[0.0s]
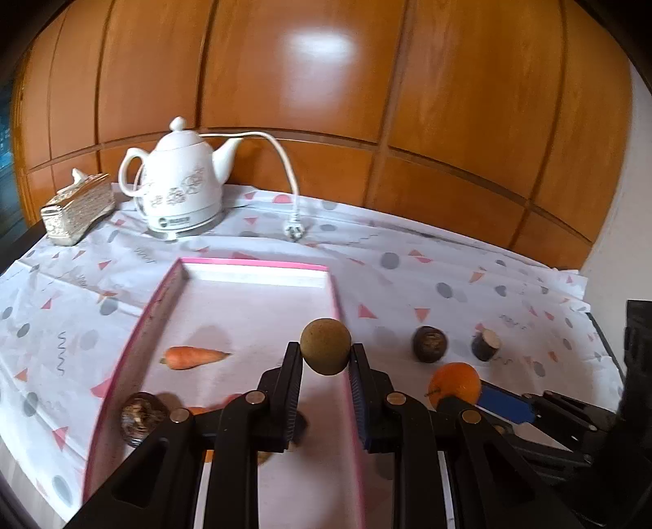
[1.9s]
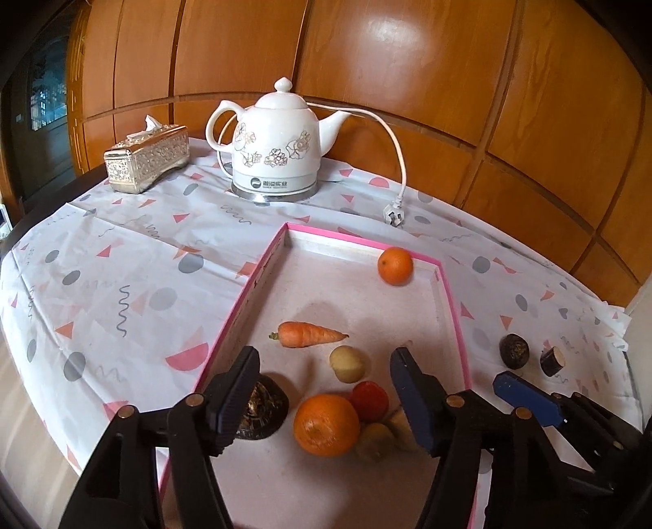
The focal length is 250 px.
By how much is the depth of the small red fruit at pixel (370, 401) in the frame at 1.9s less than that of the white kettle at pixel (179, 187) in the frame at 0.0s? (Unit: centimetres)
16.3 cm
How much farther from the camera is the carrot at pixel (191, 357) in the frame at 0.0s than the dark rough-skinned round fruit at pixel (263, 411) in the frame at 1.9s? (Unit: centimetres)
5.2 cm
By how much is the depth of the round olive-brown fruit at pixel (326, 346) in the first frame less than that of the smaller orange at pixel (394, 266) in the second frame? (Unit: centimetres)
13.8 cm
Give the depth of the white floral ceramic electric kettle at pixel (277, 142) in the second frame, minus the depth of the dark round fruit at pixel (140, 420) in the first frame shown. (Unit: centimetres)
18.5 cm
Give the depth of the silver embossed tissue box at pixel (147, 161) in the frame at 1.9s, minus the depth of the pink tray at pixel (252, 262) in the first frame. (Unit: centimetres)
5.8 cm
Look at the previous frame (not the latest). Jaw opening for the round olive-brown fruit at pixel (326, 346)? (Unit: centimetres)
~2.3 cm
